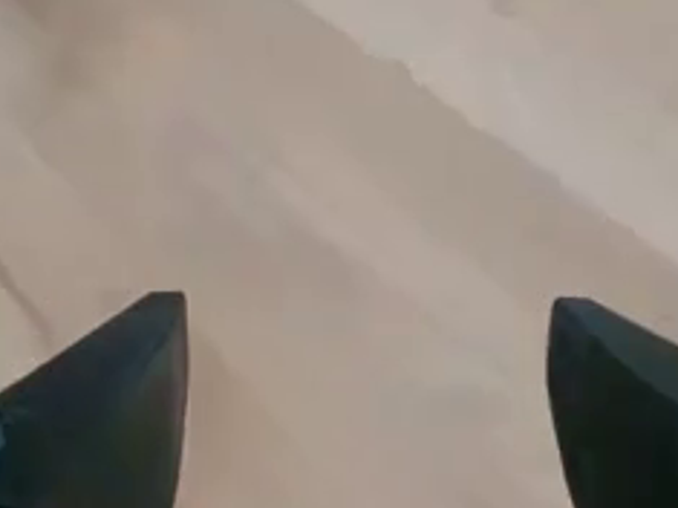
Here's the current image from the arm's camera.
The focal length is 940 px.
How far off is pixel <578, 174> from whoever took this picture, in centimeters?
About 36.3 centimeters from the camera.

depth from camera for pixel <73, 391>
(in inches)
Roughly 3.0 inches from the viewpoint.

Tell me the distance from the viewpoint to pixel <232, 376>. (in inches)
Roughly 14.7 inches.

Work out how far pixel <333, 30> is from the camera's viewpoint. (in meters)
Estimated at 0.429 meters.

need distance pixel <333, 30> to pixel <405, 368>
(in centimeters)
Around 16.7 centimeters.

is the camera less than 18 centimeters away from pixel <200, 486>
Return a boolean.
false

